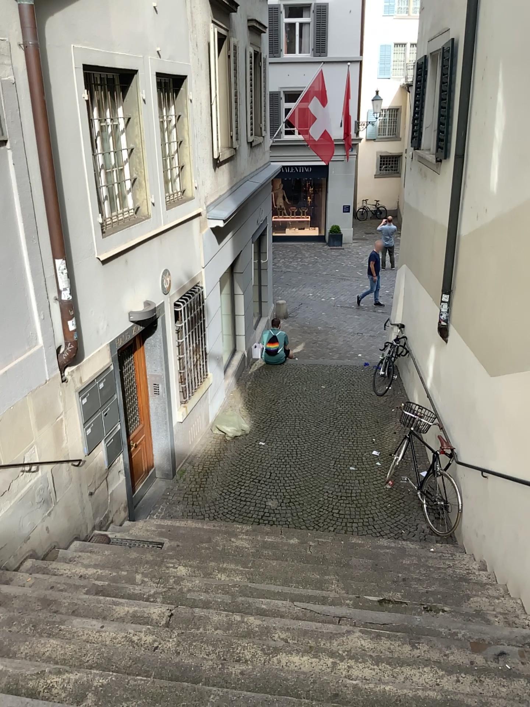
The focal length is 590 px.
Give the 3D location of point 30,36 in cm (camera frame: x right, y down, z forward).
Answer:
(-154, -205, 389)

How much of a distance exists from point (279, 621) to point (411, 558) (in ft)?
6.23

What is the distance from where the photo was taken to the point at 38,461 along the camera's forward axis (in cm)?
440

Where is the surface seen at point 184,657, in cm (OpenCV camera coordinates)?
(-38, 150, 283)

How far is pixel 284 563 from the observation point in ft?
15.1

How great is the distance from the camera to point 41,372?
438 cm

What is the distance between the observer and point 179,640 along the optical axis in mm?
3035

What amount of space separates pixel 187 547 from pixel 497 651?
8.48 ft

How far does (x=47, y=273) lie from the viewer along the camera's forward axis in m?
4.28

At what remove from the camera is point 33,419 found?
4309 millimetres

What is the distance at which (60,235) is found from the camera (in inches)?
174

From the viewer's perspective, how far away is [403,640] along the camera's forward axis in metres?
3.25

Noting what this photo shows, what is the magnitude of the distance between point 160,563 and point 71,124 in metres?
3.42

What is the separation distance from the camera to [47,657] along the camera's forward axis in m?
2.77

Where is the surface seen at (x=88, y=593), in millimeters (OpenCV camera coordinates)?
(-1112, 1571, 3730)
